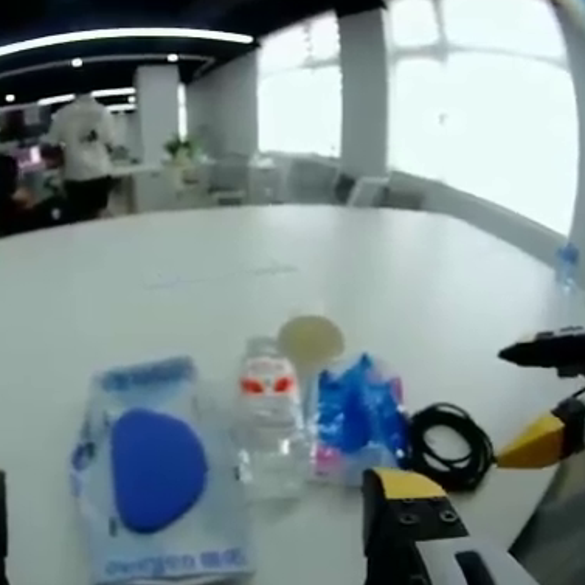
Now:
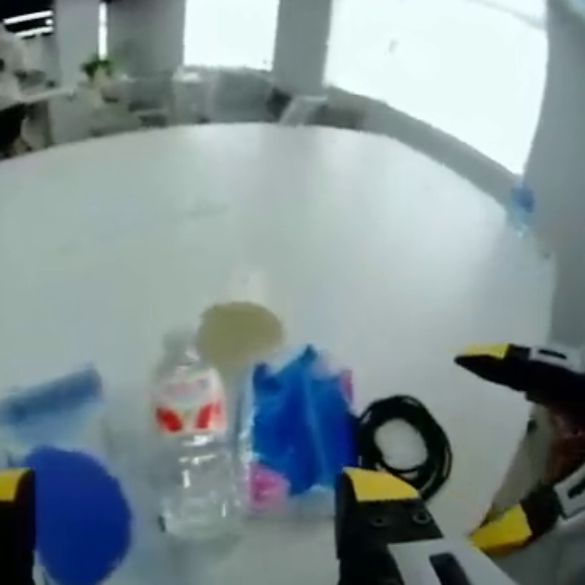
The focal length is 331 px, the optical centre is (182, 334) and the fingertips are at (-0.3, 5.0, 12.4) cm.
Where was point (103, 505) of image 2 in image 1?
[183, 459]
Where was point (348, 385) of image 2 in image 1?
[398, 390]
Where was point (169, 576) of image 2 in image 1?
[236, 522]
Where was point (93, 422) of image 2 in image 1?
[185, 394]
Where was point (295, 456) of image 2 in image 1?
[354, 435]
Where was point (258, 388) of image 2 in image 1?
[322, 388]
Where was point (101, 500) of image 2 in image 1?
[182, 455]
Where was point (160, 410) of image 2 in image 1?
[245, 381]
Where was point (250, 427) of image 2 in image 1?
[316, 414]
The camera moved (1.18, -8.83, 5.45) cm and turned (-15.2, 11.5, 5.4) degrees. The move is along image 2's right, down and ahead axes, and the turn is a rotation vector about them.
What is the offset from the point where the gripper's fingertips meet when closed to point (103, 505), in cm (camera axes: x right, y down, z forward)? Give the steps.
Match in image 1: (183, 459)
Lens distortion: too large to triangulate
Depth by eye ≈ 20.3 cm
Right of the camera ≈ -5.5 cm
Down from the camera ≈ 11.9 cm
Offset = (right, down, depth) − fingertips = (-5.5, 11.9, 20.3) − (-0.3, 5.0, 12.4) = (-5.2, 6.9, 7.9) cm
Between the fingers? no
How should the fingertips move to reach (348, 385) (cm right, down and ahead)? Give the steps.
Match in image 1: (398, 390)
Lens distortion: significant, but it mostly cancels in the depth
With the camera's turn undone = (398, 390) rotated by (15.2, -11.5, -5.4) degrees = (313, 285)
Parallax in y = 285 − 385 = -100 px
Pixels from centre = 285 − 334 = -49 px
Depth = (focal length × move down − pixels from centre × move ahead) / parallax = (331 × (-8.83) − (-49) × 5.45) / (-100) = (-2922.73 − (-267.05)) / (-100) = -2655.68 / (-100) = 26.6 cm
Right of the camera ≈ 14.9 cm
Down from the camera ≈ 4.5 cm
Offset = (right, down, depth) − fingertips = (14.9, 4.5, 26.6) − (-0.3, 5.0, 12.4) = (15.2, -0.5, 14.2) cm
Between the fingers? no
